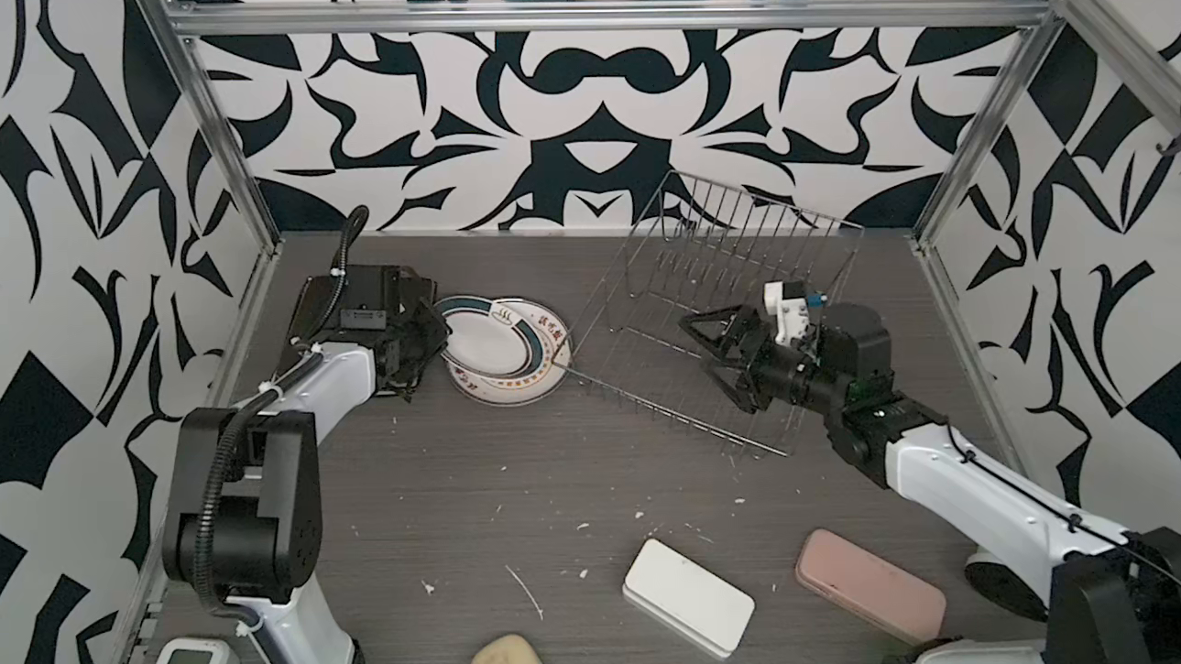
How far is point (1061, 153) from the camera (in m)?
0.957
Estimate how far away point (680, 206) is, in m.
1.255
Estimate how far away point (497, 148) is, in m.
1.161
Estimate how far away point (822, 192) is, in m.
1.230
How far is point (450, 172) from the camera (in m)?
1.182
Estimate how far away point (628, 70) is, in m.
1.040
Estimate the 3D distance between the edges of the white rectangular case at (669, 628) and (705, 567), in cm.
8.0
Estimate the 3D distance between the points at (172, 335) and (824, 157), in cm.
106.5
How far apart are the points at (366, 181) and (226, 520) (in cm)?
81.4
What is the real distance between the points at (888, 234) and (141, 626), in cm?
129.9
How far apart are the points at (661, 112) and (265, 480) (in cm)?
83.5
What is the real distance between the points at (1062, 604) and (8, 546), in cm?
91.4
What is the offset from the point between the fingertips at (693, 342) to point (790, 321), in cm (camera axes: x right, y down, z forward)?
10.4, -2.6, -4.0
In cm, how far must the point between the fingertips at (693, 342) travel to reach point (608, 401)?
20.1
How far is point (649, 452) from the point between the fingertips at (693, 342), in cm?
21.8
